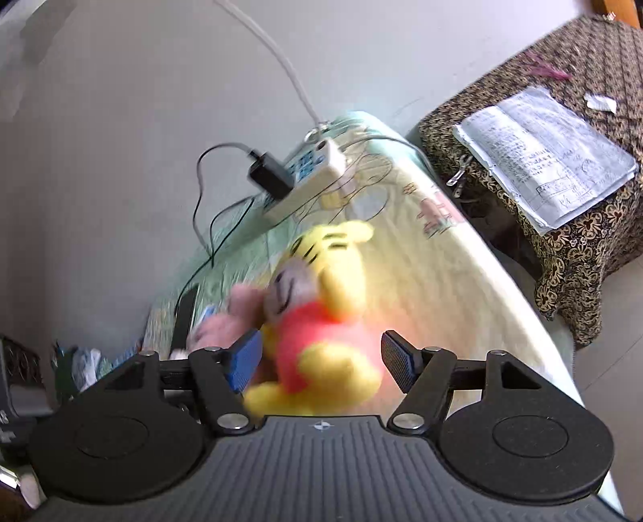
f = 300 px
- what is distance between the surface at (482, 368) and the pink plush at pixel (237, 313)
A rough figure will do.
- roughly 12 in
- what is distance between the tiger at pixel (322, 333) and the surface at (275, 135)
A rough figure will do.
- roughly 20 in
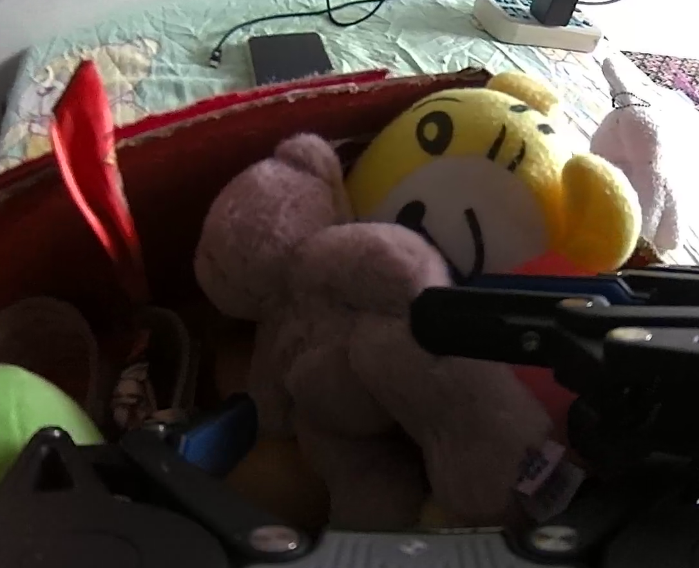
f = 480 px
- what is distance between the yellow tiger plush at pixel (499, 163) and the red cardboard box at pixel (274, 112)
A rough figure will do.
- roughly 4 in
- what is distance between the white plush at pixel (641, 157) and the dark phone at pixel (290, 57)
A rough figure will do.
- roughly 13 in
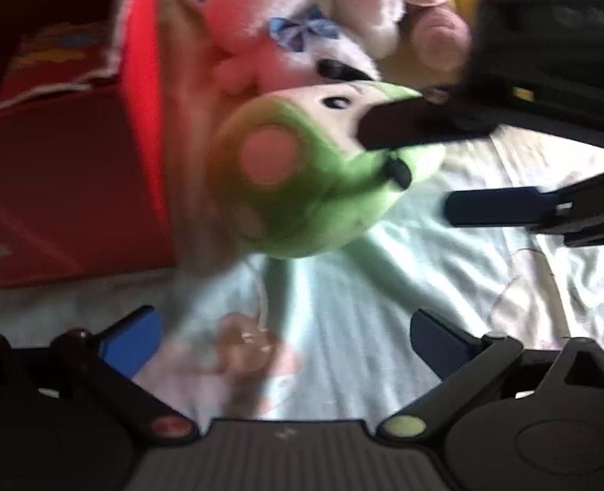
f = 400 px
- what is distance between the tall red cardboard box at pixel (10, 180) and the surface at (372, 390)
A rough figure will do.
- roughly 7 in
- what is distance between the surface at (383, 245) and the surface at (256, 32)
A rough figure will do.
- roughly 6 in
